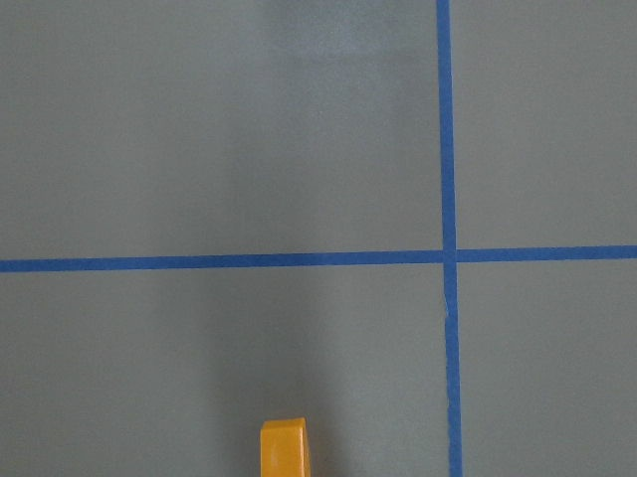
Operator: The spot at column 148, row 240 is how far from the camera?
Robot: Approximately 0.363 m.
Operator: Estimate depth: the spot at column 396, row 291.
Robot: I'd say 0.352 m.
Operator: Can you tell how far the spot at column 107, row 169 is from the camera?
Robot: I'd estimate 0.366 m.
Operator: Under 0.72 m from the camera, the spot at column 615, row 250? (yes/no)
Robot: yes
